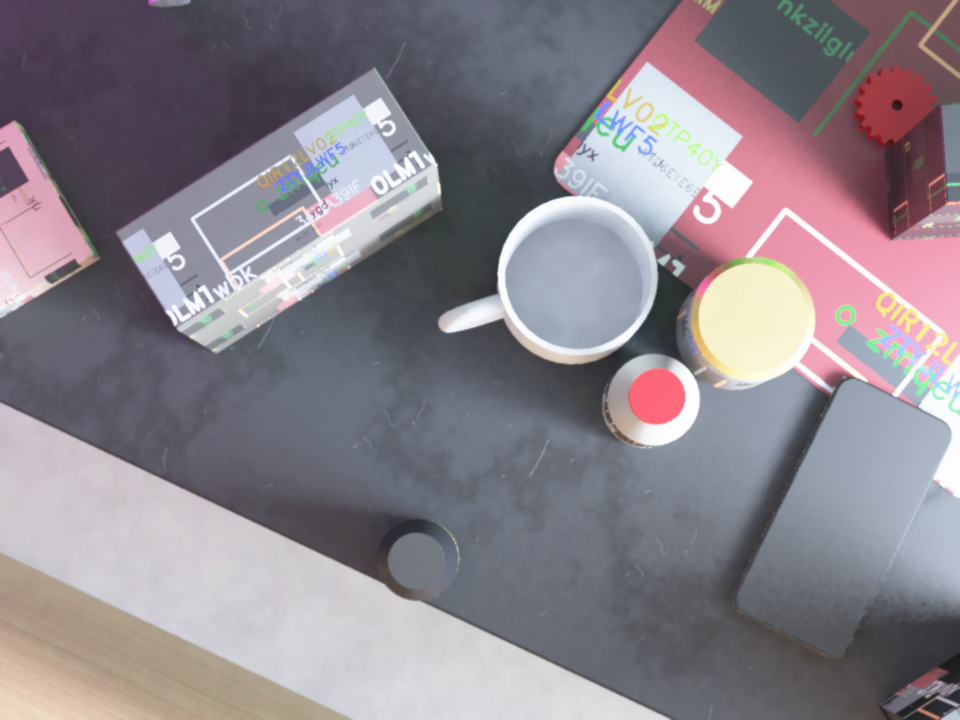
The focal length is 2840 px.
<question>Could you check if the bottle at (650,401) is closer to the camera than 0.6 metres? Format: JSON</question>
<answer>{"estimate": false}</answer>
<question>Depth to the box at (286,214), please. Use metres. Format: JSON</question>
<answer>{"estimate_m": 1.42}</answer>
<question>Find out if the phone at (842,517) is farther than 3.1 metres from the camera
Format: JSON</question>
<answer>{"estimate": false}</answer>
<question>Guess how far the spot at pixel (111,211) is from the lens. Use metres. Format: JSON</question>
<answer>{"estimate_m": 1.63}</answer>
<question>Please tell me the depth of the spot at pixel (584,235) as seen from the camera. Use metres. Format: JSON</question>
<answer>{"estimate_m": 1.63}</answer>
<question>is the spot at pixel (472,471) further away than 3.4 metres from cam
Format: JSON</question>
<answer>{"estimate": false}</answer>
